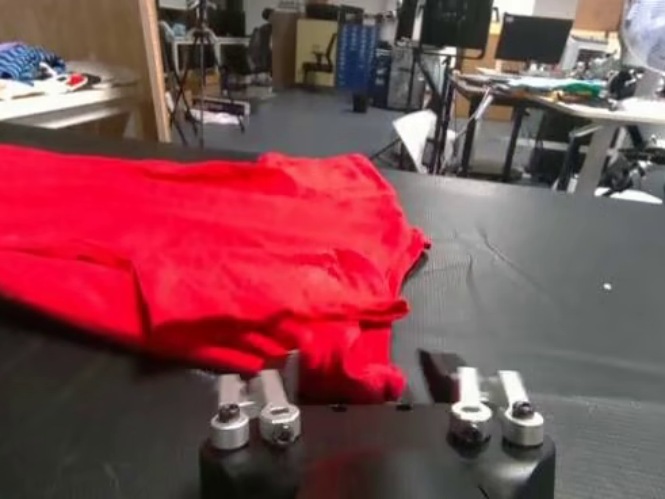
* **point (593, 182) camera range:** 1.51 meters.
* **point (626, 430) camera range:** 0.22 meters.
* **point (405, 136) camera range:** 3.12 meters.
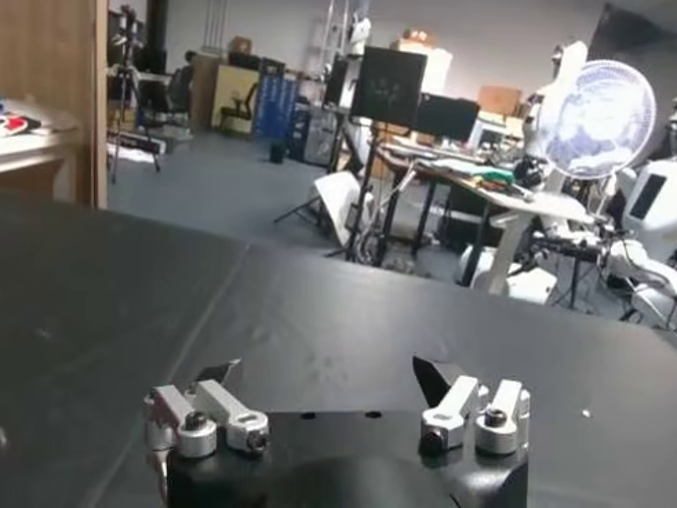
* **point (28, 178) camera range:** 1.13 meters.
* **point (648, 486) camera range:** 0.34 meters.
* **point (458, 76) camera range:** 7.04 meters.
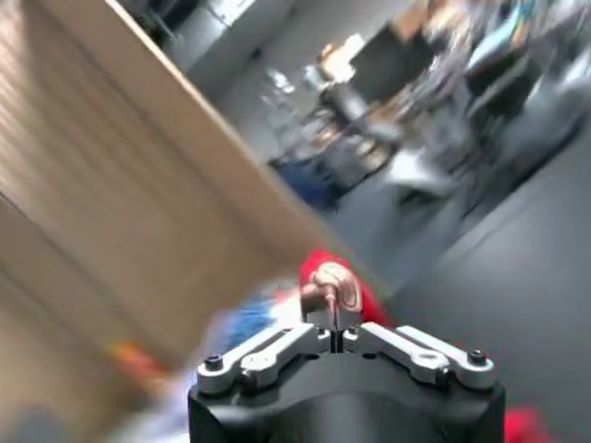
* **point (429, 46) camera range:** 3.79 meters.
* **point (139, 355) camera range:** 1.25 meters.
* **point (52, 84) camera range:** 1.18 meters.
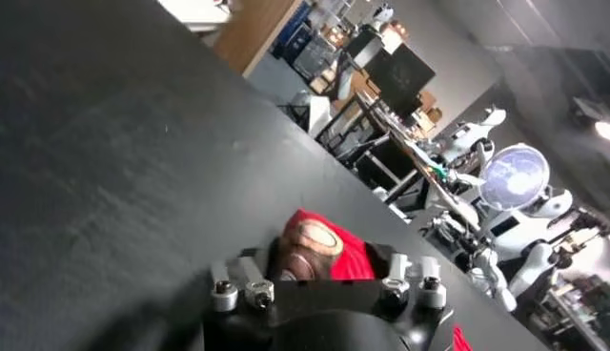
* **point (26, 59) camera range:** 0.21 meters.
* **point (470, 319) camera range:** 0.51 meters.
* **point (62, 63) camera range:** 0.23 meters.
